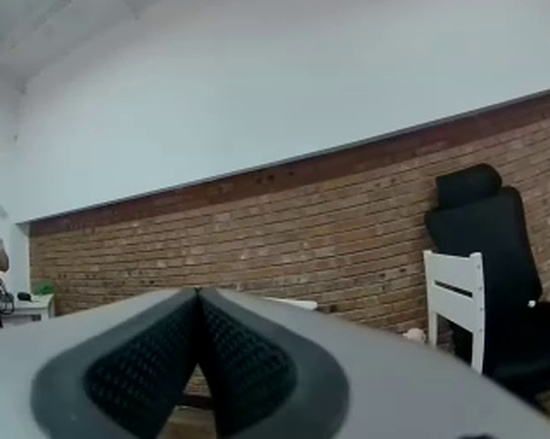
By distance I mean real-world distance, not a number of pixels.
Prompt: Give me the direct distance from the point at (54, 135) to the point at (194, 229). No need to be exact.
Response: 1.6 m

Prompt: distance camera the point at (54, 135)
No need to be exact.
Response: 1.7 m

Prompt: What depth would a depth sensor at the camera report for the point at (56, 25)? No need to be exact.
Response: 1.4 m

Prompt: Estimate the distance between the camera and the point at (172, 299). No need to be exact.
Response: 0.1 m

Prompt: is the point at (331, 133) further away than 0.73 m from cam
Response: Yes

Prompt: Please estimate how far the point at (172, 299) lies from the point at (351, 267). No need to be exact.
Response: 1.4 m

